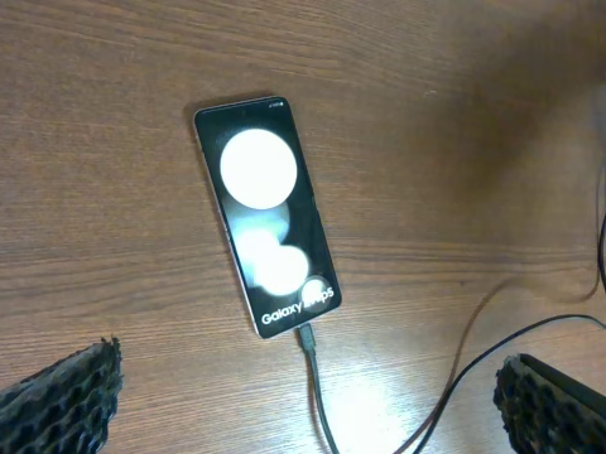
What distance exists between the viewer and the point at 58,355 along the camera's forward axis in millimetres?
245

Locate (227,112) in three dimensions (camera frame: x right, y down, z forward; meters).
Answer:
(-0.051, -0.078, 0.283)

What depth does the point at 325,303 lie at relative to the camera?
31.1 cm

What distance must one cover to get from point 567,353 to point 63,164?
1.679ft

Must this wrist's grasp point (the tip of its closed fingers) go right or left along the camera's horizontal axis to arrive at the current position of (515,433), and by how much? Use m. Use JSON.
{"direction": "right", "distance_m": 0.047}

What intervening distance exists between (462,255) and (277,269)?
18.8 centimetres

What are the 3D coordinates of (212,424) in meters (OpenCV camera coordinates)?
(-0.061, 0.135, 0.281)

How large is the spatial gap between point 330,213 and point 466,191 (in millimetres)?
149

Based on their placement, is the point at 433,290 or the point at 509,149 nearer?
the point at 433,290

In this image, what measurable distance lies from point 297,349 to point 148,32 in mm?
243

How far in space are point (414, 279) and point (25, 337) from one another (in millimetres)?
282

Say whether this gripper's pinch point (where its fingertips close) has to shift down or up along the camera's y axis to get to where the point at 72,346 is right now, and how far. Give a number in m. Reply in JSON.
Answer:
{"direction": "down", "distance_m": 0.037}

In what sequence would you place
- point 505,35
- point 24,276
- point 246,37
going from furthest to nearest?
point 505,35 > point 246,37 > point 24,276

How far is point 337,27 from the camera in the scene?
12.99 inches

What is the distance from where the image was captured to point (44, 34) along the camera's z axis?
247 mm

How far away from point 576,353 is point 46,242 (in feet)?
1.713

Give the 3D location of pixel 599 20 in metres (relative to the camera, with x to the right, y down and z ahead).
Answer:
(0.362, -0.252, 0.484)

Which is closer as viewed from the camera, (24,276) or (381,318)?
(24,276)

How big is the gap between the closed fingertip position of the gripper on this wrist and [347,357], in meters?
0.243

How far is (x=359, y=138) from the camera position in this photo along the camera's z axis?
0.335 metres

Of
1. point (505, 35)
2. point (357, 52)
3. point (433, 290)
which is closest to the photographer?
point (357, 52)

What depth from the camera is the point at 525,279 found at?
416mm

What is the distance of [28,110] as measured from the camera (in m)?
0.242

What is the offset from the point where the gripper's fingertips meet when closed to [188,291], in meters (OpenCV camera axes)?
(-0.078, 0.009, 0.181)

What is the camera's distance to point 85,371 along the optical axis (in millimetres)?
83

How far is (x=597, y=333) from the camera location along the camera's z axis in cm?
46.8

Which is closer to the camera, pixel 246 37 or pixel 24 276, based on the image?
pixel 24 276
